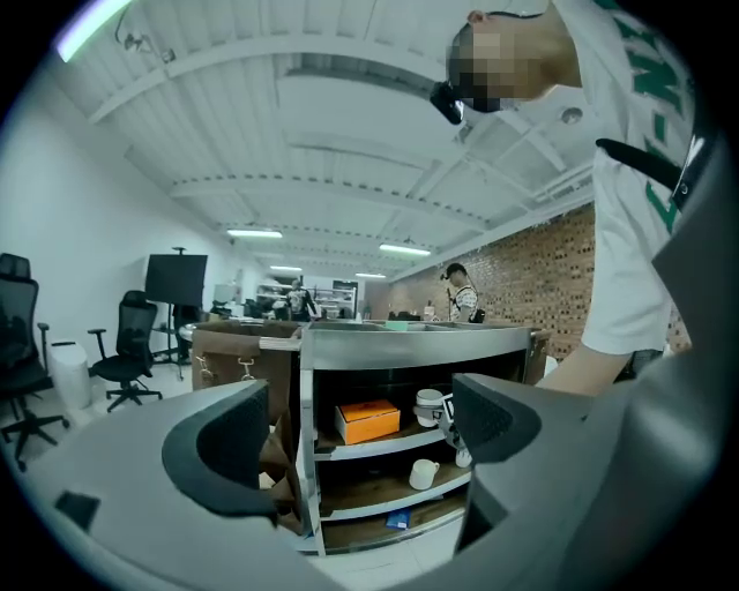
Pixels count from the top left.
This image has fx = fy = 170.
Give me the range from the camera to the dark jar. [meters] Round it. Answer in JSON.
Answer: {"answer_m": null}
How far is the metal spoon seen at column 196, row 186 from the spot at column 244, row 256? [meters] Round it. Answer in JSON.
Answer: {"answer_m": null}
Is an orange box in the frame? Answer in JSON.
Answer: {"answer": true}
